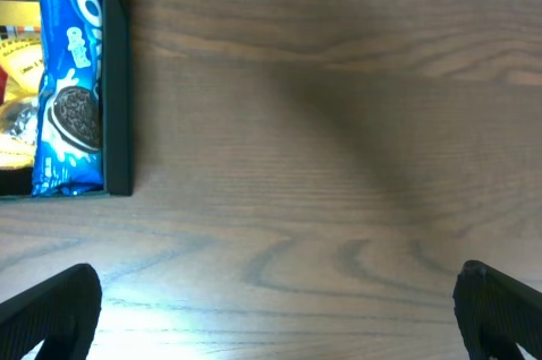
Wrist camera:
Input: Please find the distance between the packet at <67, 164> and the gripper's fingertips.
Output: 20 cm
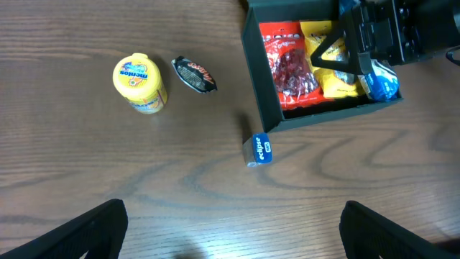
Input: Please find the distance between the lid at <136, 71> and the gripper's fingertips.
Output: 24 cm
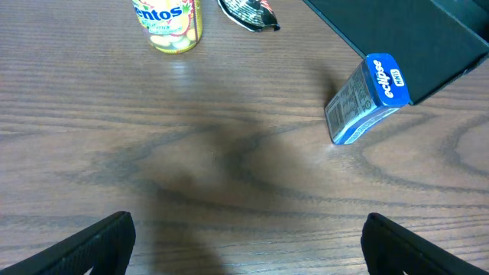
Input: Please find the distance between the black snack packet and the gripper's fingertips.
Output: 23 cm
